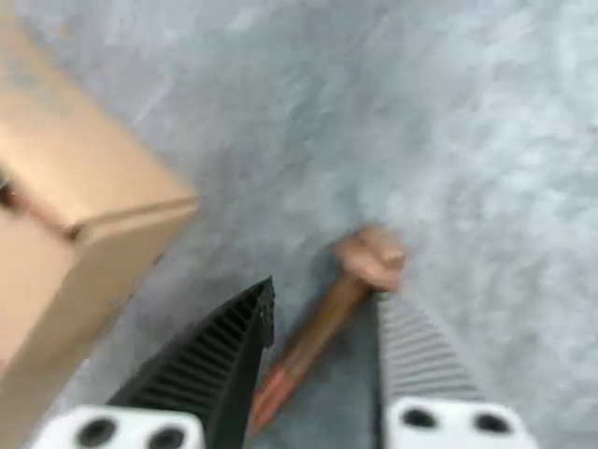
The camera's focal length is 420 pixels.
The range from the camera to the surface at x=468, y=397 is 8.1 centimeters.
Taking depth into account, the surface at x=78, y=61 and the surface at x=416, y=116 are 10.2 centimeters apart.
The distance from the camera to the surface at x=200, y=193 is 12.9 centimeters.
